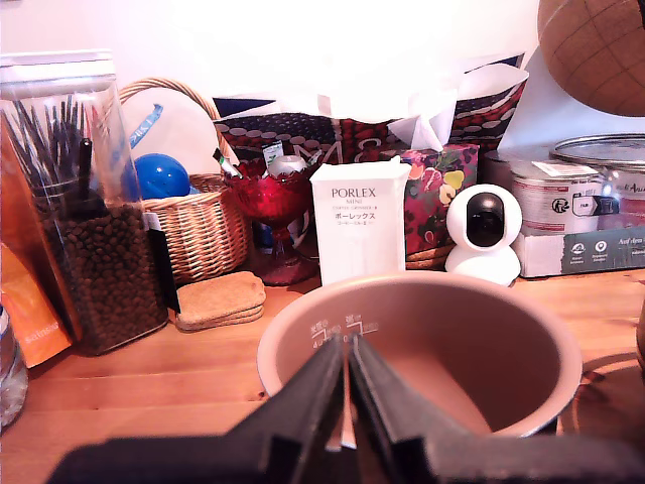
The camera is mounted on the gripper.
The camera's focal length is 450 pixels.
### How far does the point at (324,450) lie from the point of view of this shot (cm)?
About 9.3 cm

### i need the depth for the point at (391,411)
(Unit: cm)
About 8.6 cm

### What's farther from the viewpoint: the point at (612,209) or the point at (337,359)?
The point at (612,209)

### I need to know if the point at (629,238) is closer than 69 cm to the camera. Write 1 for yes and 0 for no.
1

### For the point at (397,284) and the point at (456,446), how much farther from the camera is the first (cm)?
About 26.2 cm

